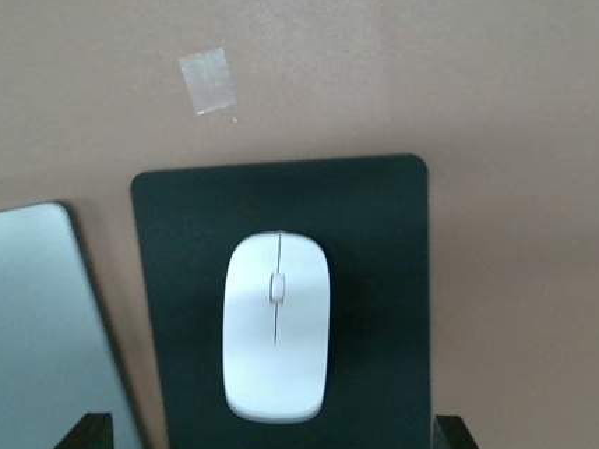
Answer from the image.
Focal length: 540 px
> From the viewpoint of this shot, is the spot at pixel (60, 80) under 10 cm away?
No.
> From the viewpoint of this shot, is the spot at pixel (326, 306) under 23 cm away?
No.
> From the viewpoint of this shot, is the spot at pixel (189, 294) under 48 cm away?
Yes.
